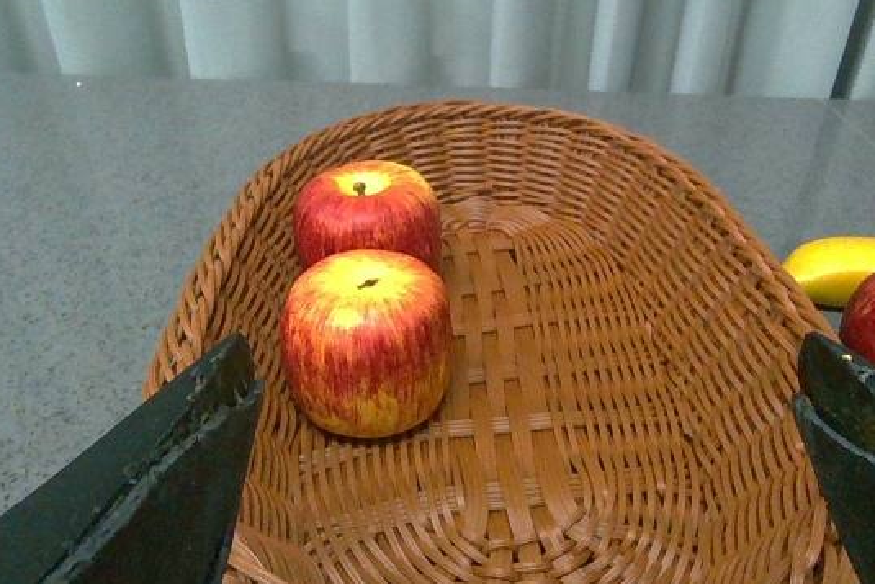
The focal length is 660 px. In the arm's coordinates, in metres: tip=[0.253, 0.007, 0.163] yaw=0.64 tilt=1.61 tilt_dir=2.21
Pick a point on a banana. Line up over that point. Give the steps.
Banana: pixel (833, 265)
Where the gripper would land: below the image
Error right in the image: about 0.196 m
Error up in the image: about 0.212 m
Image right, in the arm's axes = (cos(yaw), sin(yaw)) = (cos(0.64), sin(0.64)) = (0.802, 0.597)
Image up, in the arm's axes = (-sin(yaw), cos(yaw)) = (-0.597, 0.802)
Move = error right * image right + error up * image up = 0.196 * (0.802, 0.597) + 0.212 * (-0.597, 0.802) = (0.031, 0.287) m
Target = tip + move = (0.253, 0.007) + (0.031, 0.287) = (0.284, 0.294) m
Length of the move = sqrt(0.031^2 + 0.287^2) = 0.289 m
Lined up before moving (within 0.02 m)? 0.289 >= 0.02, so no
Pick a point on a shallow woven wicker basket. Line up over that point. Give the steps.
Shallow woven wicker basket: pixel (610, 442)
Where the gripper would land: below the image
Error right in the image: about 0.057 m
Error up in the image: about 0.106 m
Image right, in the arm's axes = (cos(yaw), sin(yaw)) = (cos(0.64), sin(0.64)) = (0.802, 0.597)
Image up, in the arm's axes = (-sin(yaw), cos(yaw)) = (-0.597, 0.802)
Move = error right * image right + error up * image up = 0.057 * (0.802, 0.597) + 0.106 * (-0.597, 0.802) = (-0.018, 0.119) m
Target = tip + move = (0.253, 0.007) + (-0.018, 0.119) = (0.235, 0.126) m
Length of the move = sqrt((-0.018)^2 + 0.119^2) = 0.120 m
Lined up before moving (within 0.02 m)? 0.120 >= 0.02, so no
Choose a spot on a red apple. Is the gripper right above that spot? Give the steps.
Red apple: pixel (363, 203)
Where the gripper would land: below the image
Error right in the image: about -0.048 m
Error up in the image: about 0.184 m
Image right, in the arm's axes = (cos(yaw), sin(yaw)) = (cos(0.64), sin(0.64)) = (0.802, 0.597)
Image up, in the arm's axes = (-sin(yaw), cos(yaw)) = (-0.597, 0.802)
Move = error right * image right + error up * image up = -0.048 * (0.802, 0.597) + 0.184 * (-0.597, 0.802) = (-0.148, 0.119) m
Target = tip + move = (0.253, 0.007) + (-0.148, 0.119) = (0.105, 0.126) m
Length of the move = sqrt((-0.148)^2 + 0.119^2) = 0.190 m
Lined up (within 0.02 m)? 0.190 >= 0.02, so no
